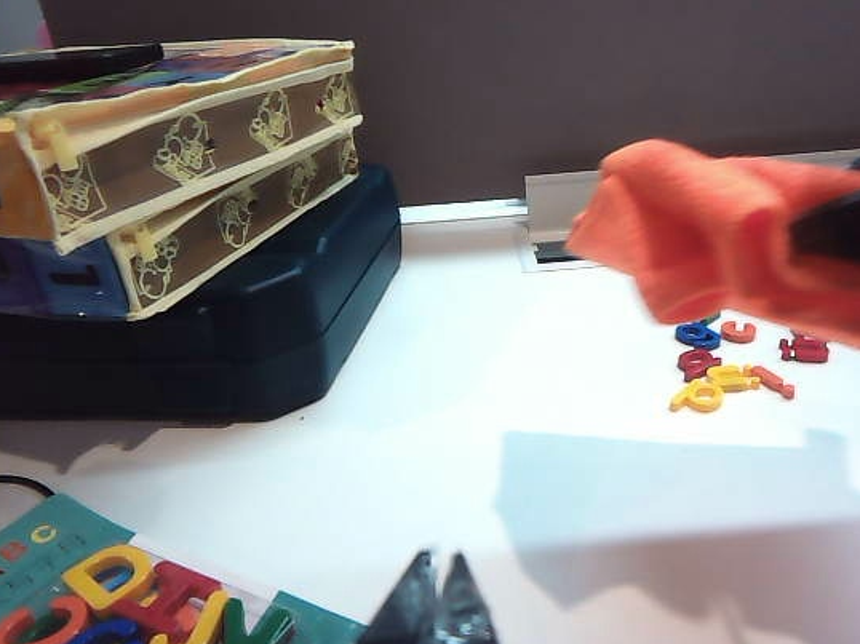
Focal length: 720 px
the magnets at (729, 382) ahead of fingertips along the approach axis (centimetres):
29.6
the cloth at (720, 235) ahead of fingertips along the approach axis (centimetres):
14.4
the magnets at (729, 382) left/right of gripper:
right
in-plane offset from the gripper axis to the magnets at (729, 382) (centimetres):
14.0 to the right, 18.2 down
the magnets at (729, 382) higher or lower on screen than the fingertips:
higher
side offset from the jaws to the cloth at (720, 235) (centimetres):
7.4 to the right
